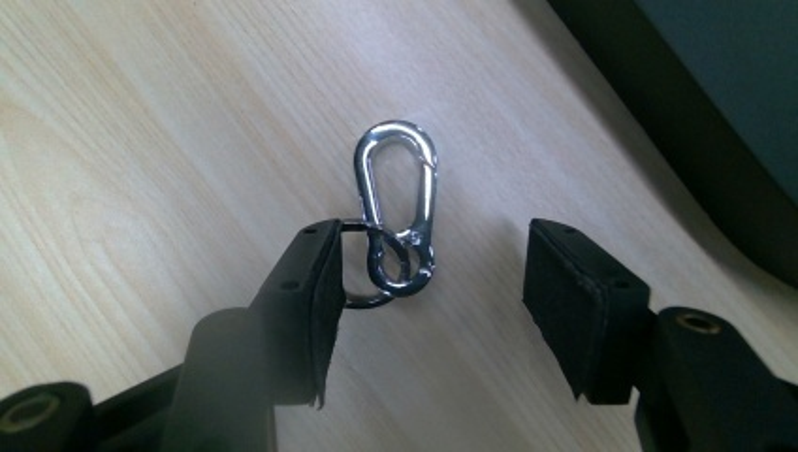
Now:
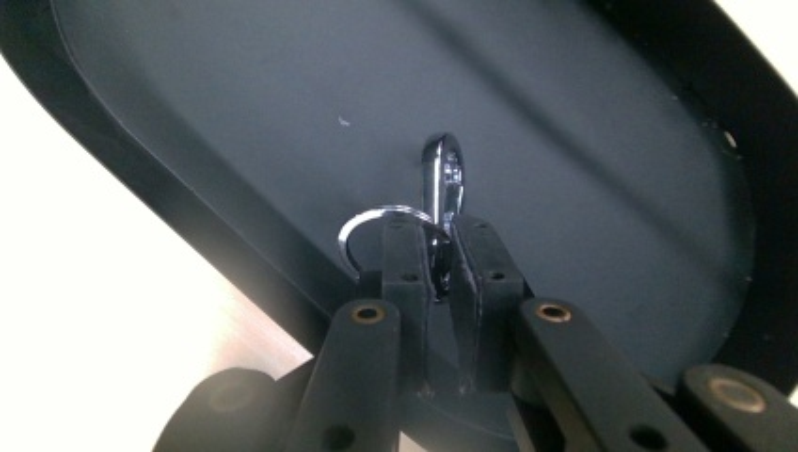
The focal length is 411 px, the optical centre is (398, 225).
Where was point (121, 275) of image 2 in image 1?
out of view
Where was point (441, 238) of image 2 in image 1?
moved
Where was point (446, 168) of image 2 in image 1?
moved
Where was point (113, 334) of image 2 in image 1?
[338, 70]
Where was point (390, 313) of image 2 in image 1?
on the gripper
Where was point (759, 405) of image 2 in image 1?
on the gripper
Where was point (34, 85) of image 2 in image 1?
out of view
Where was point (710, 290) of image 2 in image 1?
out of view
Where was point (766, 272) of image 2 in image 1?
out of view
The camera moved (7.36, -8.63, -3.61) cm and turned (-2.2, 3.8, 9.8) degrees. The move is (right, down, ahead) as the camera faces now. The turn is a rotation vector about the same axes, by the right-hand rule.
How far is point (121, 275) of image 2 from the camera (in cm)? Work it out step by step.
In image 1: out of view, so can't triangulate
Depth by eye ≈ 15.0 cm
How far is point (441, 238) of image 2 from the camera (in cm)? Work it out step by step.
In image 1: it moved, so can't triangulate
Depth by eye ≈ 12.1 cm
